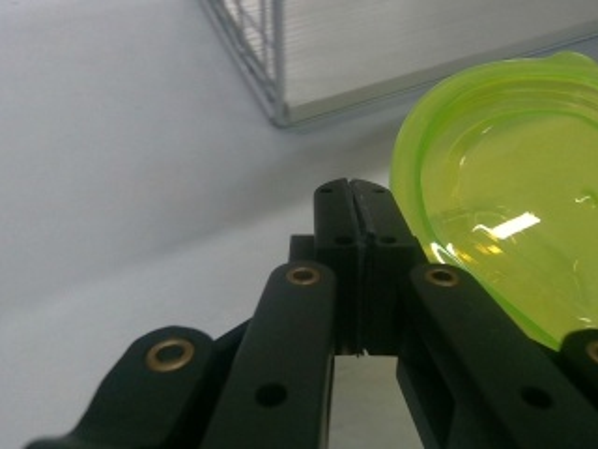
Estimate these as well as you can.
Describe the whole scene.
A black gripper with its fingers closed reaches over a pale surface. A shiny, translucent lime-green round plastic item lies on the right, and part of a wire basket with a light-coloured base is visible at the top.
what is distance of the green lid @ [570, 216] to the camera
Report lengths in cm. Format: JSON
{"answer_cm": 17.1}
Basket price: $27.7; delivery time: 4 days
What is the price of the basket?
The basket's price is $27.7.
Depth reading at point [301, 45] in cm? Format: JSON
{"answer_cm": 20.4}
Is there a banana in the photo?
No, there is no banana in the photo.
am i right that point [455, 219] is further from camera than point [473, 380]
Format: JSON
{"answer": true}
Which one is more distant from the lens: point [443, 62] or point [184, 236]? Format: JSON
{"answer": "point [443, 62]"}
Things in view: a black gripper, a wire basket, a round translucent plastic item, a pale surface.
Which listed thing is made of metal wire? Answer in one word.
Basket
